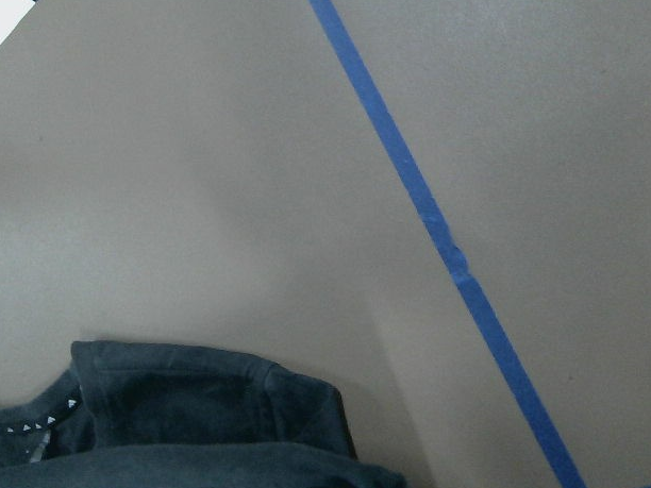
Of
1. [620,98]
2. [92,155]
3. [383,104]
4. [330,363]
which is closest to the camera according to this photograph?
[620,98]

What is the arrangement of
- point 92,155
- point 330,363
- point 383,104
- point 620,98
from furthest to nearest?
point 92,155 > point 330,363 > point 383,104 > point 620,98

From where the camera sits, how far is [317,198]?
0.258 meters

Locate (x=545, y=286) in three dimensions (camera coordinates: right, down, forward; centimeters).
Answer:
(9.7, 1.9, 21.7)

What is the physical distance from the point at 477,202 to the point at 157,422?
0.234m

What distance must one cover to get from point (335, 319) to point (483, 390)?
79 millimetres

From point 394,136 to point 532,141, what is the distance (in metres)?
0.062

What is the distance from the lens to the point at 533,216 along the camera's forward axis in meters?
0.217

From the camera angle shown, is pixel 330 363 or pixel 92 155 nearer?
pixel 330 363

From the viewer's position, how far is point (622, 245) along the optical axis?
20.4 cm

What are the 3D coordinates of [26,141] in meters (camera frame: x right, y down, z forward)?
(-0.210, -0.072, 0.342)

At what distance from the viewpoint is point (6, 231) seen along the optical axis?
0.357 metres

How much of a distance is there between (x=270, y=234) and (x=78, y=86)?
170 mm

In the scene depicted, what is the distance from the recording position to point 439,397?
0.240 m

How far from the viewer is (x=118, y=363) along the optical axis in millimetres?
313

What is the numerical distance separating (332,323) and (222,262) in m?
0.075

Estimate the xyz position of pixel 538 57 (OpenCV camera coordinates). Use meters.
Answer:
(0.092, -0.080, 0.211)

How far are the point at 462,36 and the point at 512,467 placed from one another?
19.9cm

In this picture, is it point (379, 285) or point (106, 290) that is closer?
point (379, 285)

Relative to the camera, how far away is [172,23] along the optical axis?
28.5cm

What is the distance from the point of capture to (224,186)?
280mm

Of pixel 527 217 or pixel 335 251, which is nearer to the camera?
pixel 527 217

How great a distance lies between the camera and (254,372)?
281 millimetres
